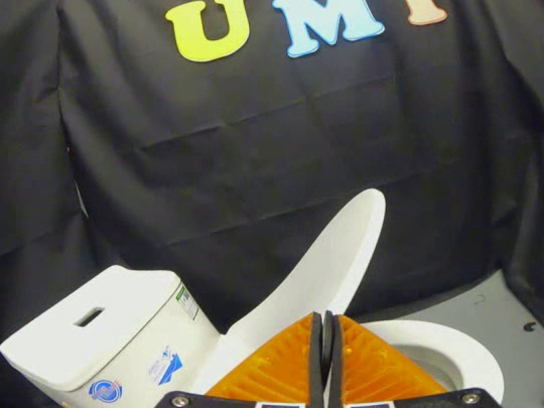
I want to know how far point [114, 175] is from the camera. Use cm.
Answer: The camera is 117.9 cm from point [114, 175].
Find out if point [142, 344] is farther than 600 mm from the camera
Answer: No
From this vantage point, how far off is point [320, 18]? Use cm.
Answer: Approximately 103.2 cm.
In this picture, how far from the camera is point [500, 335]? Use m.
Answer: 0.781 m, roughly.
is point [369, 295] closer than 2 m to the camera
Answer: Yes
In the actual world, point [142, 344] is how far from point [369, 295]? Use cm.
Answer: roughly 97.5 cm
